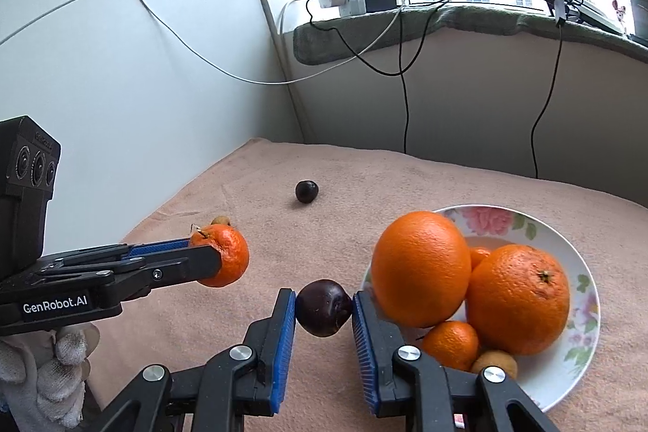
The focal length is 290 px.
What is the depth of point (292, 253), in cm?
28.2
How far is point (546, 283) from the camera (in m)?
0.123
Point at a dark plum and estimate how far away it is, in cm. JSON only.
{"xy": [322, 302], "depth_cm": 11.2}
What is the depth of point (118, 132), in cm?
32.6
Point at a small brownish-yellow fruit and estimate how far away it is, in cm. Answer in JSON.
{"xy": [501, 359], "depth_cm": 12.1}
